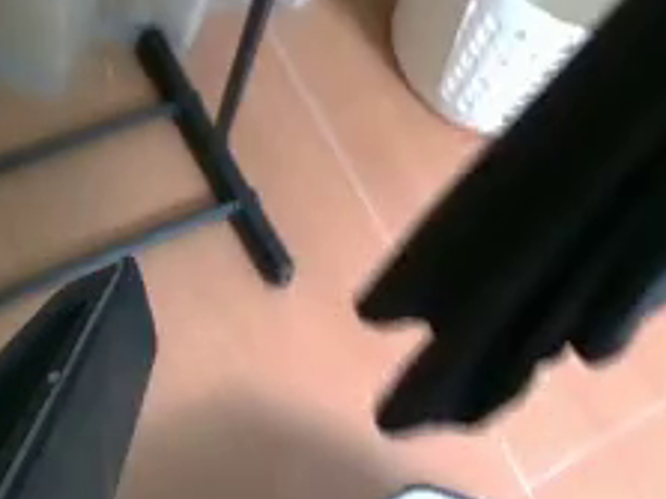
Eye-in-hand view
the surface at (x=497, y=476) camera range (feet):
4.3
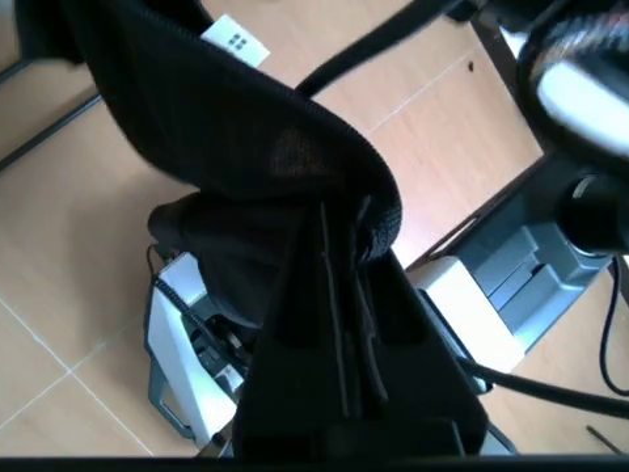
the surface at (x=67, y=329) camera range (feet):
3.6
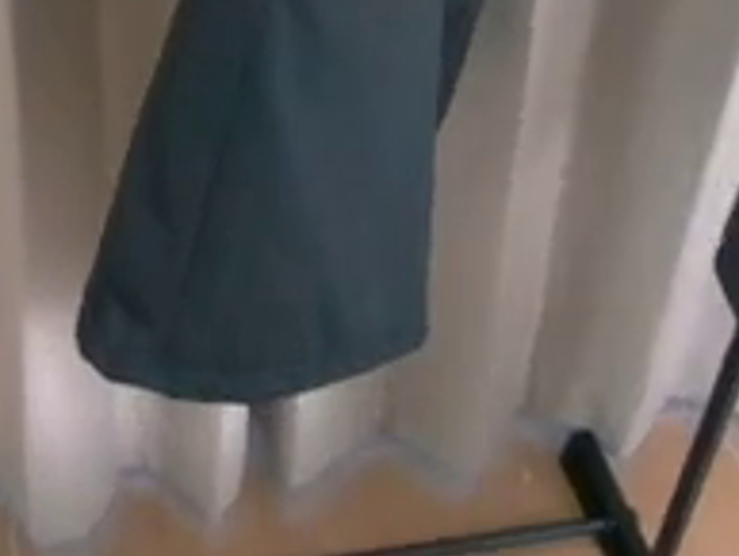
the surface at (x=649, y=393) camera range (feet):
4.7
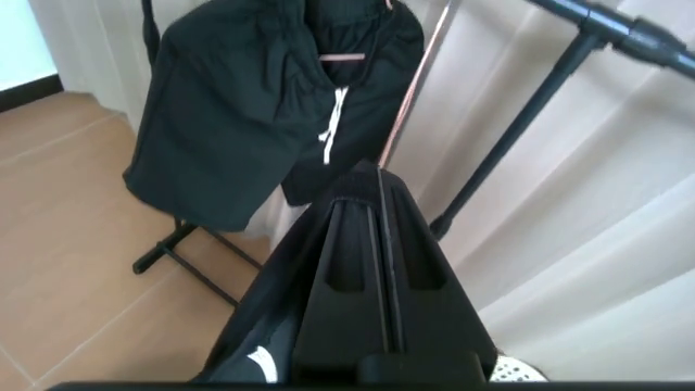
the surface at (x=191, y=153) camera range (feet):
2.0
